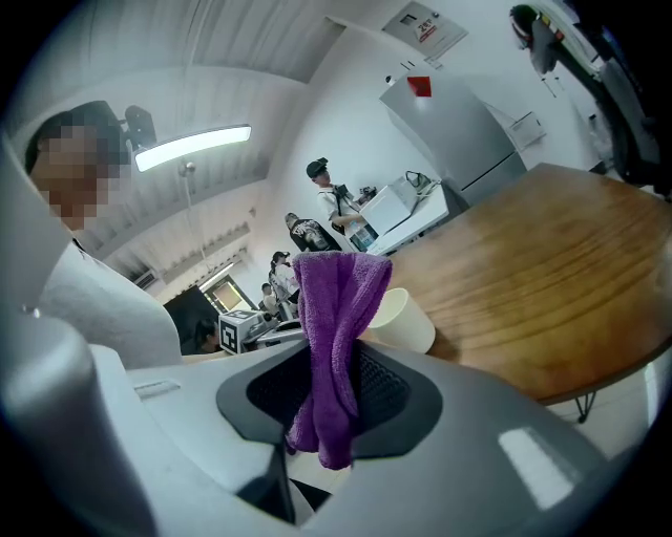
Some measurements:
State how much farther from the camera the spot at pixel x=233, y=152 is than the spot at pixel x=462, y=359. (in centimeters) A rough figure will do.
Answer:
165 centimeters.
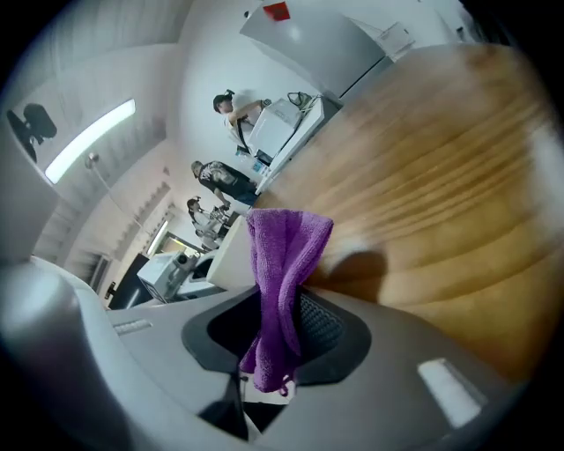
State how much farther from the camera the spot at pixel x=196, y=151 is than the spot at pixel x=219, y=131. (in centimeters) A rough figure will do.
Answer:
39 centimeters.
